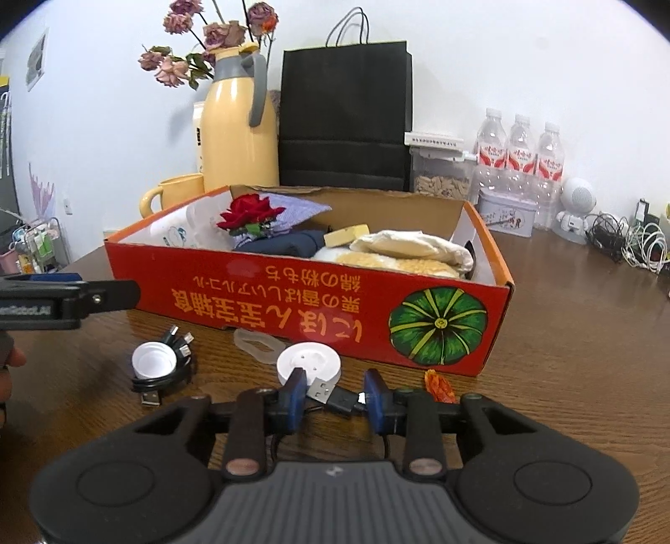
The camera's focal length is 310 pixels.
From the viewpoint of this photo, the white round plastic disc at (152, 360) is 171 mm away.
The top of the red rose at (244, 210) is 86 mm above the tabletop.
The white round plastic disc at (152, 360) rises 26 mm from the tabletop.
